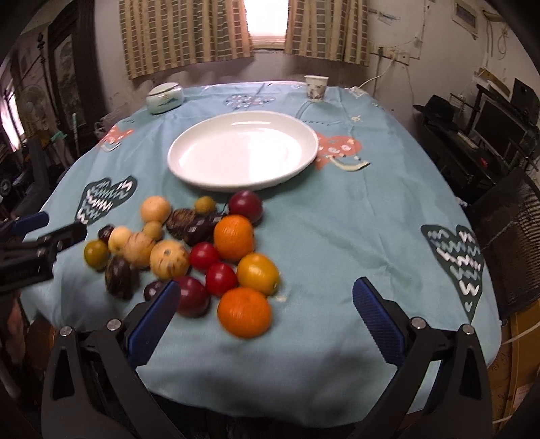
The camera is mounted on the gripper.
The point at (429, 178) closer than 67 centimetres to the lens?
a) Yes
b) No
a

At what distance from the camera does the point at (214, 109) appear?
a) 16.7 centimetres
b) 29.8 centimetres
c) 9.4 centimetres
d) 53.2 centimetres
d

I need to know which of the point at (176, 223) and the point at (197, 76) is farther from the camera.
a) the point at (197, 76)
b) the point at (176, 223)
a

